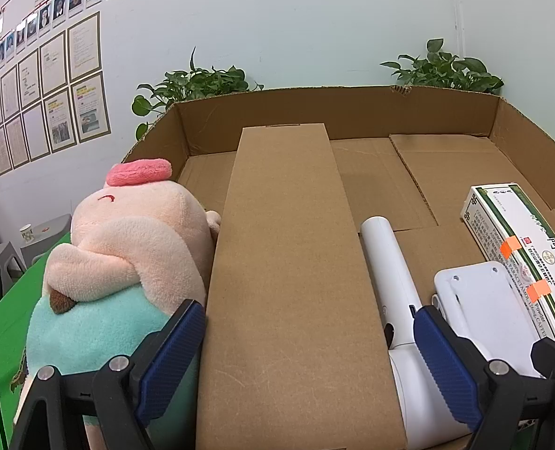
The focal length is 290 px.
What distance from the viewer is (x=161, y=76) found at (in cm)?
110.2

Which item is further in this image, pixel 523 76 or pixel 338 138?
pixel 523 76

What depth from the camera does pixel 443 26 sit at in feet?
2.838

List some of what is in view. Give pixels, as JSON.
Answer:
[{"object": "white handheld fan", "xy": [393, 275]}, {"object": "plush toy", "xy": [118, 256]}, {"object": "long brown box", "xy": [292, 289]}]

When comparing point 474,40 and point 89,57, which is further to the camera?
point 89,57

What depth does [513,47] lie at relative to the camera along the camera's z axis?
0.626 meters

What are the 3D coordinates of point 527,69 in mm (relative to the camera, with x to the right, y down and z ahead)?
(824, -542, 599)

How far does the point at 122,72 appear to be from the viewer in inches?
43.46

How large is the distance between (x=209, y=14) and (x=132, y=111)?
56.0 centimetres

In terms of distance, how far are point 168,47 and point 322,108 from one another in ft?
3.462

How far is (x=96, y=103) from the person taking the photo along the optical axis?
1.211 metres

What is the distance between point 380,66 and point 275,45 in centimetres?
43.0

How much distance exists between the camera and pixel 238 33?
99.2cm

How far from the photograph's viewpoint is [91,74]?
3.739 feet

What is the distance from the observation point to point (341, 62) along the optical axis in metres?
1.011

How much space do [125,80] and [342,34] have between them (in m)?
0.998

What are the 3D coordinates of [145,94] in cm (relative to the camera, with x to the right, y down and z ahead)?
(-63.1, -60.2, 116.4)
